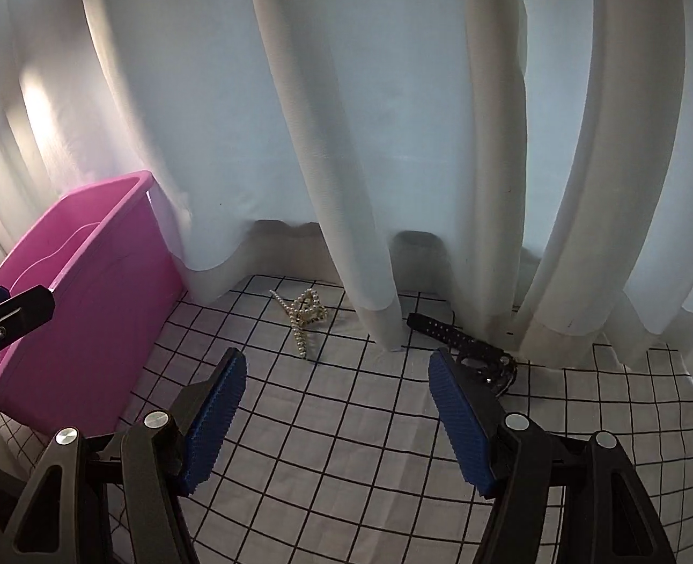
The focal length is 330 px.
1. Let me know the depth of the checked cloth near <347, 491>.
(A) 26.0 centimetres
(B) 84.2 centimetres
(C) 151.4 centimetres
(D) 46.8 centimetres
A
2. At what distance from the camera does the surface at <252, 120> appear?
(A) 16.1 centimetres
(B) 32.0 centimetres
B
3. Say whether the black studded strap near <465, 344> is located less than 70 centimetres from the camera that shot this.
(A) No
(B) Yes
B
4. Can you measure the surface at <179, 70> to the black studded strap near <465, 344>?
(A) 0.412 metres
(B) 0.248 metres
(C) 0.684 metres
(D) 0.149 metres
A
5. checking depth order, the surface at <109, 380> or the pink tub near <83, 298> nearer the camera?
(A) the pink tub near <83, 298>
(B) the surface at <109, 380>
A
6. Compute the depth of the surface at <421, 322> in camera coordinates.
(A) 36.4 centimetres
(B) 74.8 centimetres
A
